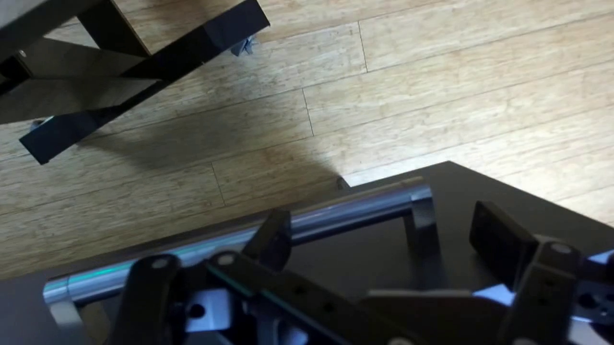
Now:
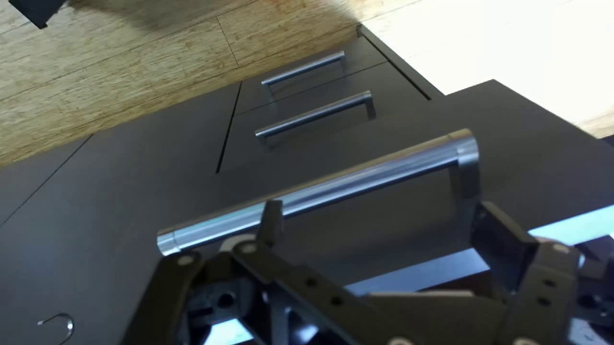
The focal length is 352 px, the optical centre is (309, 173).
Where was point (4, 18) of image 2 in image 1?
[6, 149]
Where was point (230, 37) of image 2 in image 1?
[220, 180]
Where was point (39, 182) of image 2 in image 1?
out of view
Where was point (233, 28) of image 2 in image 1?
[225, 172]
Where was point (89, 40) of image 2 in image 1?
[85, 172]
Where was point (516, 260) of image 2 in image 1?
on the gripper
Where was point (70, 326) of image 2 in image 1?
out of view
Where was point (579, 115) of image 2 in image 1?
hidden
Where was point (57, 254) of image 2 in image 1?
out of view
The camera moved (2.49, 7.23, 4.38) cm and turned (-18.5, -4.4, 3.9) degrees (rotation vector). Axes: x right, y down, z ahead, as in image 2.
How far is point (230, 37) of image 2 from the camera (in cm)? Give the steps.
Match in image 1: (220, 180)
Lens distortion: small
Without the rotation = (220, 180) rotated by (18.5, 4.4, -3.9) degrees = (242, 69)
Parallax in y = 69 - 37 = 32 px
Pixels from centre = 69 - 173 = -104 px
Depth = (focal length × move down - pixels from centre × move ahead) / parallax = (352 × 7.23 - (-104) × 4.38) / 32 = (2544.96 - (-455.52)) / 32 = 3000.48 / 32 = 93.8 cm
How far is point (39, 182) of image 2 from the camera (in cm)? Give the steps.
Match in image 1: out of view, so can't triangulate
Depth ≈ 75.7 cm
